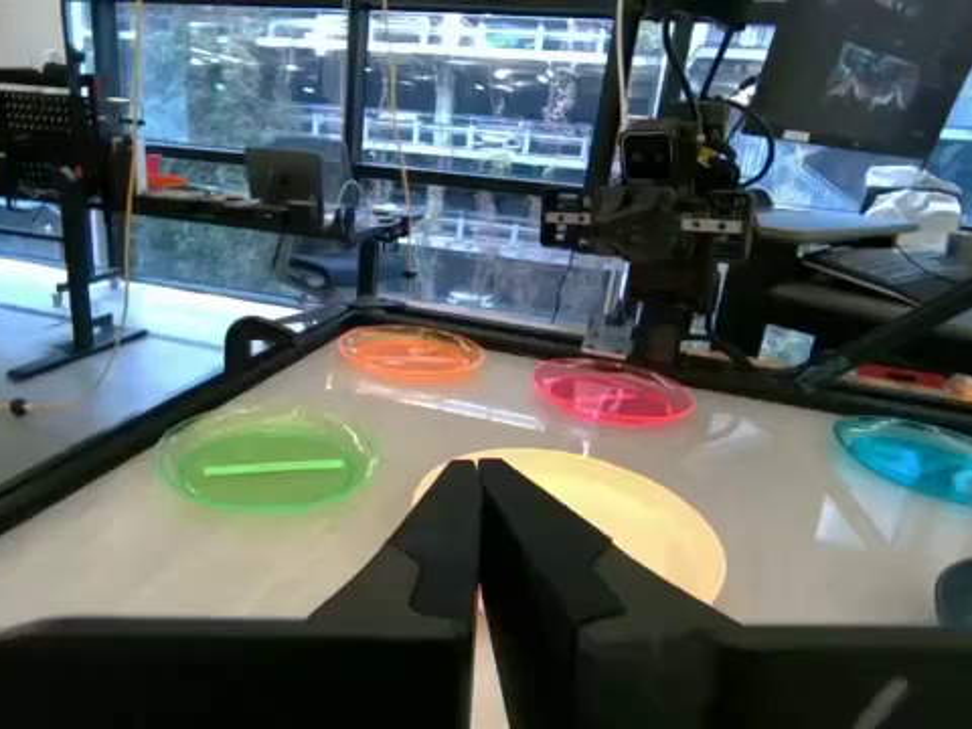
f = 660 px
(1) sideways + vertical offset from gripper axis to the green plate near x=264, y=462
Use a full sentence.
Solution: In the tool frame, pointing the fingers straight at the green plate near x=264, y=462 calls for a shift of 0.120 m left and 0.173 m down.
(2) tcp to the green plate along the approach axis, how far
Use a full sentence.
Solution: To be level with the green plate, the gripper must still advance 0.336 m.
